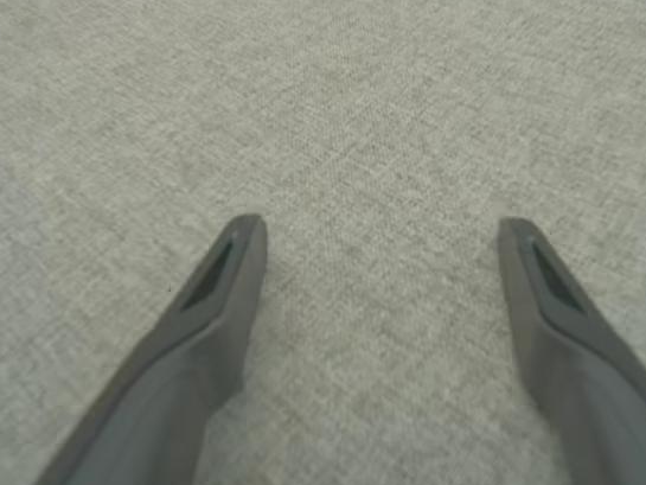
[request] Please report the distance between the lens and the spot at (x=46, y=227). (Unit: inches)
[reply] around 4.9 inches
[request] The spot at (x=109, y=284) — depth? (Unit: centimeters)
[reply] around 11.3 centimeters
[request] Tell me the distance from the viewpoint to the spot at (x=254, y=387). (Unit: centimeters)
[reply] around 9.5 centimeters
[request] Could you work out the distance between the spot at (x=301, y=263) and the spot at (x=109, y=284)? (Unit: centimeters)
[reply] around 3.6 centimeters
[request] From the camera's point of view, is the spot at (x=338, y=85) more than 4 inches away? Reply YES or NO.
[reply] YES
